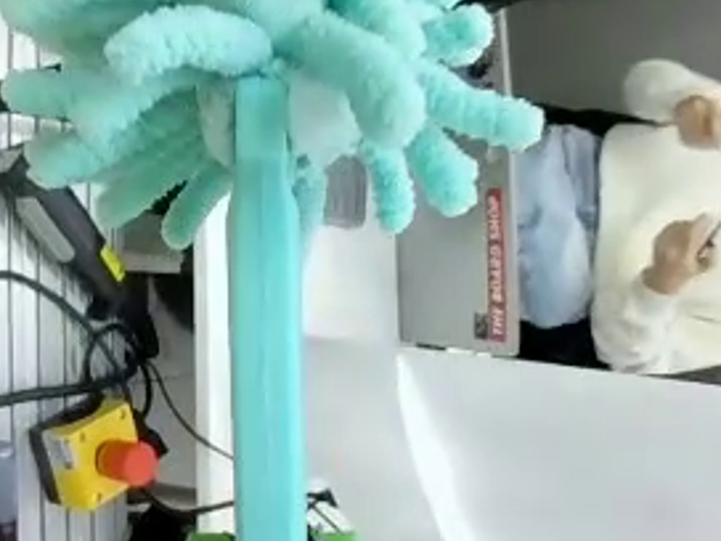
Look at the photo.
Point to the red button. (139,465)
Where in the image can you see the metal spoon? No metal spoon in this image.
